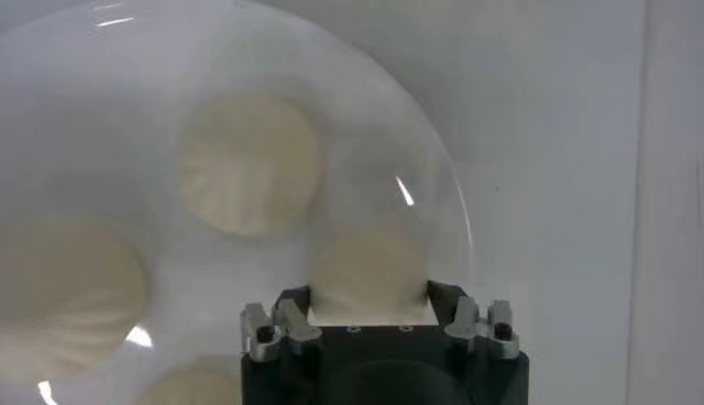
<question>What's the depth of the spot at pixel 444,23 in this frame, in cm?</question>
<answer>26.2 cm</answer>
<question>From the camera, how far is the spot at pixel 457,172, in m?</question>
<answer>0.266 m</answer>
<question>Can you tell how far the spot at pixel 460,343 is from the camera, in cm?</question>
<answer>15.0 cm</answer>
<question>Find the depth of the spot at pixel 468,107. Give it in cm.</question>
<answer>26.8 cm</answer>
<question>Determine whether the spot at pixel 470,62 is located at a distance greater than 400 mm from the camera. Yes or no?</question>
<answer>No</answer>
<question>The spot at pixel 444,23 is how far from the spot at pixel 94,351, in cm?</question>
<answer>32.2 cm</answer>
